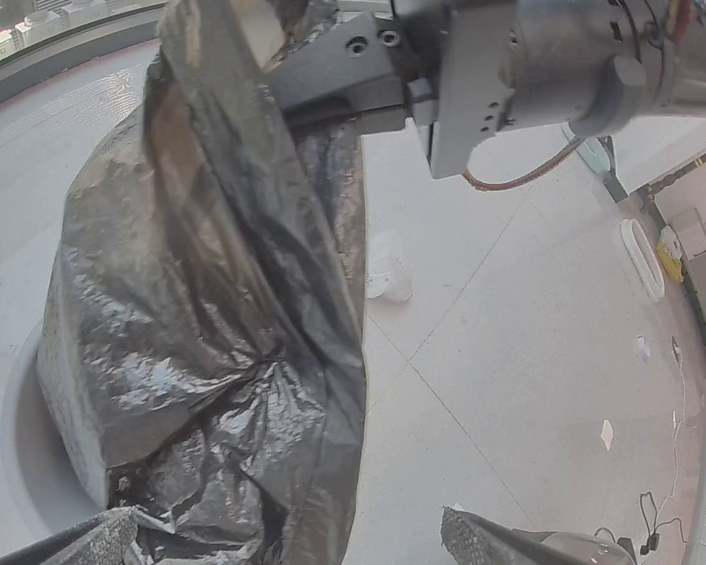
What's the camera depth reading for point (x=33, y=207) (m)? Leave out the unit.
0.364

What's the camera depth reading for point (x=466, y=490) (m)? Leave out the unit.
0.495

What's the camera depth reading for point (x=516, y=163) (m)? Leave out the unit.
1.045

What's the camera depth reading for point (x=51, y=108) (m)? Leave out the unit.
0.439

